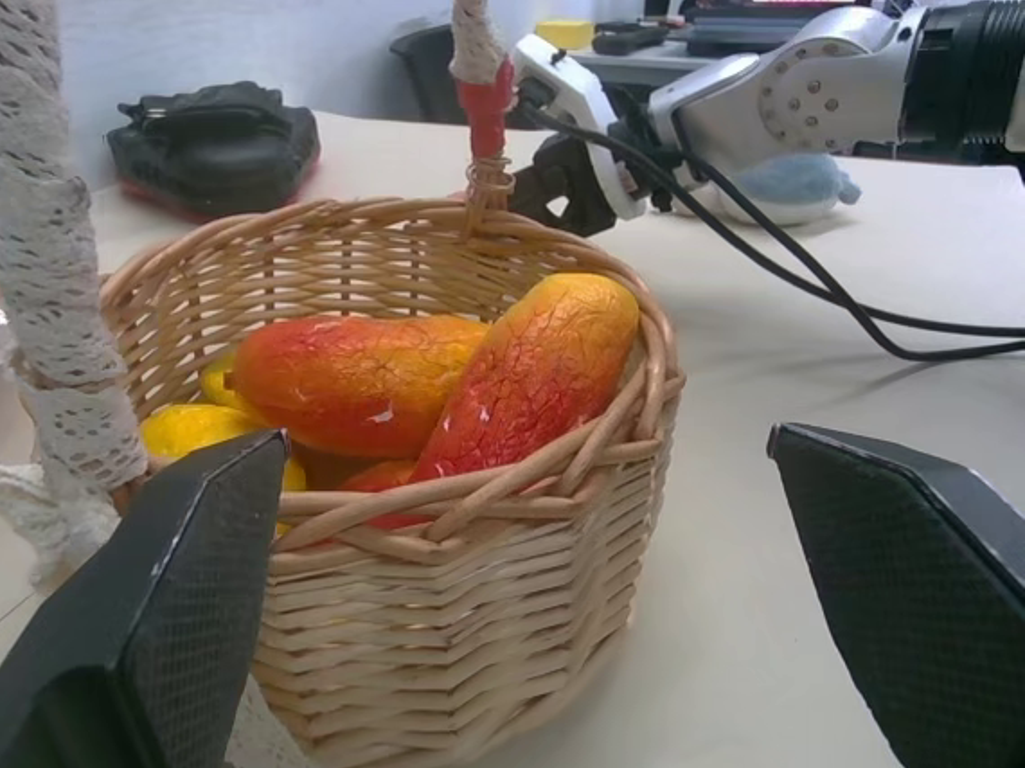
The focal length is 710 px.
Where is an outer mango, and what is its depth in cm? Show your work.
Pixel: (355, 385)
Edge pixels: (360, 319), (360, 455)
Size in pixels = 455 - 319 = 136 px
Real size ≈ 4.5 cm
Distance = focal length * real size / size in pixels = 710 * 4.5 / 136 = 23.5 cm
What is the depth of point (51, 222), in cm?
11.4
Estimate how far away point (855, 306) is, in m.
0.371
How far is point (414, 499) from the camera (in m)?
0.138
